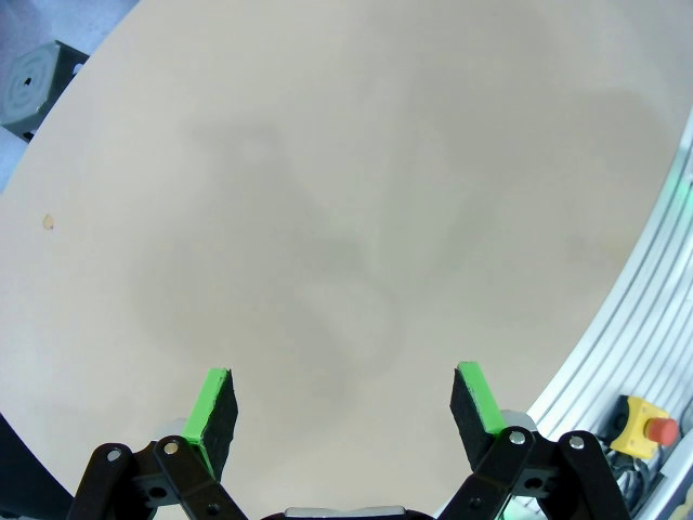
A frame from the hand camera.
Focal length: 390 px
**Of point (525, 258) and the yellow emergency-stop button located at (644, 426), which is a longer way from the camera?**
The yellow emergency-stop button located at (644, 426).

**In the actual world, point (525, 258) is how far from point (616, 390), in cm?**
32.3 cm.

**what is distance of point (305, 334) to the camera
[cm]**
32.8 cm.

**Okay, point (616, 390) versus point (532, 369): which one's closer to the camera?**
Point (532, 369).

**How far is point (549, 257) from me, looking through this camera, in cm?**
32.6 cm.

